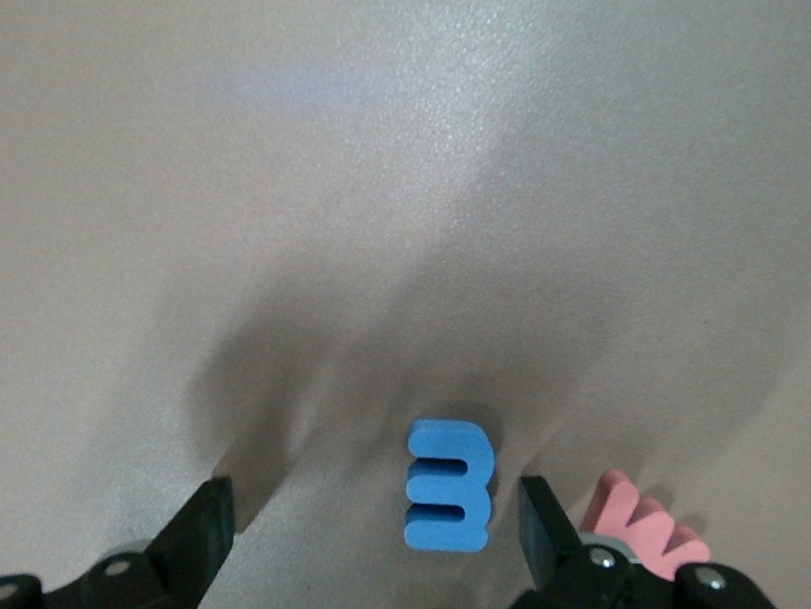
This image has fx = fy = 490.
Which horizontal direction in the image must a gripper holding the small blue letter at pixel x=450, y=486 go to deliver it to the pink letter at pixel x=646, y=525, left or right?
right
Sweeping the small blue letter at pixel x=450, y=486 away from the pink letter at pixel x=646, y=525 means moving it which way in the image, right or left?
left
